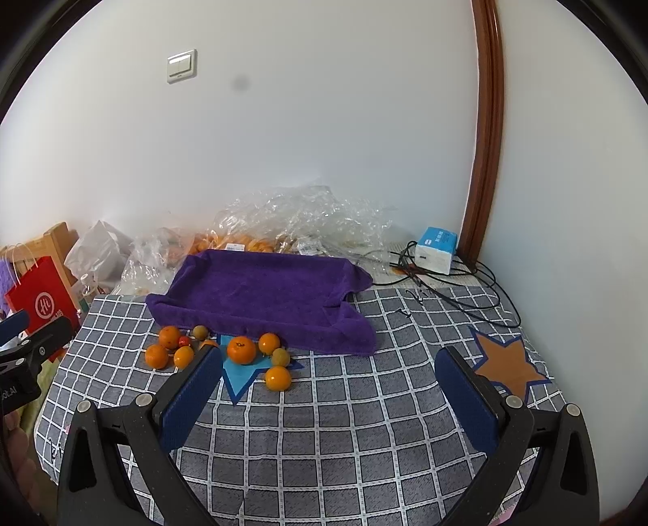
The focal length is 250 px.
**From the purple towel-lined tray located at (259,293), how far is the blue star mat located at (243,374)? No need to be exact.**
around 18 centimetres

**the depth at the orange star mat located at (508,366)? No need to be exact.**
around 31 centimetres

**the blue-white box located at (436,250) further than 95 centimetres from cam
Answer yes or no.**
no

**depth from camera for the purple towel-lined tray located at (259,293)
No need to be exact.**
around 46 centimetres

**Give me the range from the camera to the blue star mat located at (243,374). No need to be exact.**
around 32 centimetres

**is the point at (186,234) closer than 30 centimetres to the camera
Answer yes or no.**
no

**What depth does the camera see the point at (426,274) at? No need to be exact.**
around 53 centimetres

